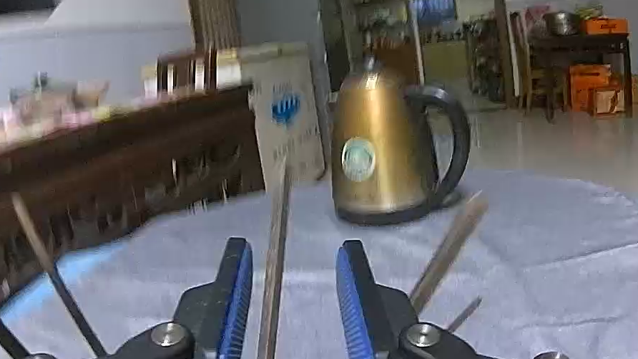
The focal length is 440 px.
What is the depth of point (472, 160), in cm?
273.1
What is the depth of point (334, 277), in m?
0.48
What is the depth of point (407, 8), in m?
4.56
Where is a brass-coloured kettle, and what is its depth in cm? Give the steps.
Location: (383, 162)
Edges: (332, 140), (469, 148)
Span in the image = sqrt((469 - 332)^2 + (148 - 140)^2) = 137 px
Real span ≈ 19.4 cm
Depth = focal length * real span / span in the image = 440 * 19.4 / 137 = 62.3 cm
